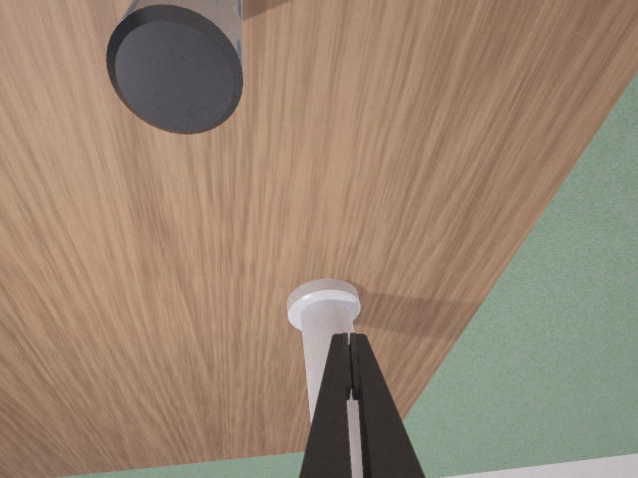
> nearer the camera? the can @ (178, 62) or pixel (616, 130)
The can @ (178, 62).
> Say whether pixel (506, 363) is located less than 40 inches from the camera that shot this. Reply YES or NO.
NO.
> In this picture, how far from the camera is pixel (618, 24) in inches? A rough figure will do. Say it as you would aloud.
Twelve inches.
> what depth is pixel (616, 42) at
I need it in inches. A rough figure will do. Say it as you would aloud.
Thirteen inches.
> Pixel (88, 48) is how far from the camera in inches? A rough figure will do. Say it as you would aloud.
Eleven inches.
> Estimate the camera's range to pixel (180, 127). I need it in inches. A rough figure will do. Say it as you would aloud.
Seven inches.
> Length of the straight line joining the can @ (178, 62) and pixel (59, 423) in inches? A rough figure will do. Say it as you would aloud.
Twenty-eight inches.
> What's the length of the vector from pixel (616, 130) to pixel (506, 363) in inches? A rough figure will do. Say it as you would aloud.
Sixty-four inches.
